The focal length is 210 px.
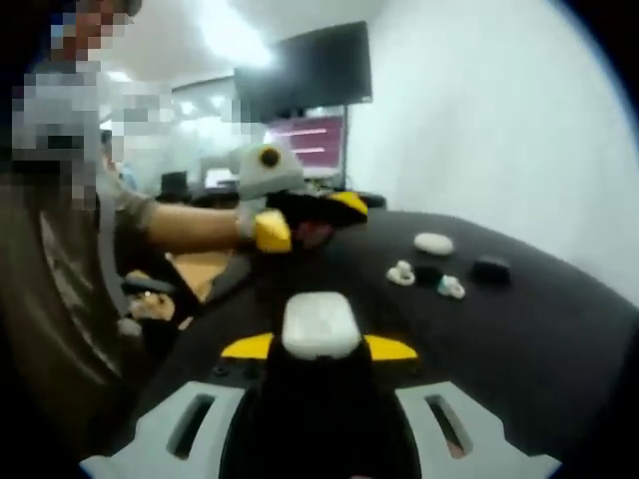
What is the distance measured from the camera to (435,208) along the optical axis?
2.734 ft

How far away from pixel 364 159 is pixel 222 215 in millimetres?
1584

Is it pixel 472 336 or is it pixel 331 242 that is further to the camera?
pixel 331 242

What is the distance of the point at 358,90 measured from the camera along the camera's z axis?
54.7 centimetres

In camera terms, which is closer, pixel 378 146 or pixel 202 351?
pixel 202 351

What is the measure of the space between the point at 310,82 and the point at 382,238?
0.64 m

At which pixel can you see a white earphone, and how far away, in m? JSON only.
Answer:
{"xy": [401, 272], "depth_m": 0.205}

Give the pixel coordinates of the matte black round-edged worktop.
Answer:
[519, 339]

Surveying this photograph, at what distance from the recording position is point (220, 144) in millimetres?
2367

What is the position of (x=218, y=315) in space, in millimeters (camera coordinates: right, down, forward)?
(-79, 58, 141)

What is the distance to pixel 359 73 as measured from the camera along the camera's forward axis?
0.52 metres

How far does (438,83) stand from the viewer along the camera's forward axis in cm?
61.5

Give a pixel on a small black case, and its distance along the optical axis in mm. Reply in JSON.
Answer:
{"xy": [489, 267], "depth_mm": 197}

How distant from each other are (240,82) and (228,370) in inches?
43.75

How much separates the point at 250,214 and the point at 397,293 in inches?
6.39

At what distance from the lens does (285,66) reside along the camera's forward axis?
0.62 metres

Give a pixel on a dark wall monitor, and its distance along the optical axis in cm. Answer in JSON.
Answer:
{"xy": [305, 70], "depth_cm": 59.7}

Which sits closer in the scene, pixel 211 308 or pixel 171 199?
pixel 211 308

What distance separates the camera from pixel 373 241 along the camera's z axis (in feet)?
1.13

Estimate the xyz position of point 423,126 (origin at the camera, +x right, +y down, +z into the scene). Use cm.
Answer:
(49.2, -54.6, 81.2)

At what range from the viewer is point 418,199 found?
0.96 m

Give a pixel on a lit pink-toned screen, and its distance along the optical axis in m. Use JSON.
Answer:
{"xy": [315, 135], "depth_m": 0.726}
